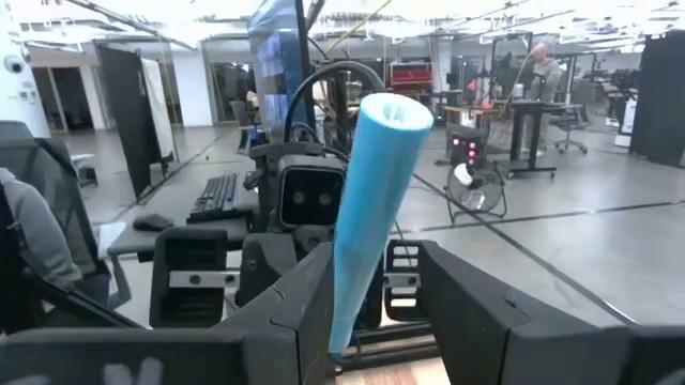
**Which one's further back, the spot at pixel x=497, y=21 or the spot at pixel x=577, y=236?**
spot at pixel x=497, y=21

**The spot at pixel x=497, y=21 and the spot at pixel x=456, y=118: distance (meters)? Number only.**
1.50

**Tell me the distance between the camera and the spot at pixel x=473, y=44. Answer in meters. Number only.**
5.01

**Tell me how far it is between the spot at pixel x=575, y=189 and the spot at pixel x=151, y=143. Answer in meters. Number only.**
5.00

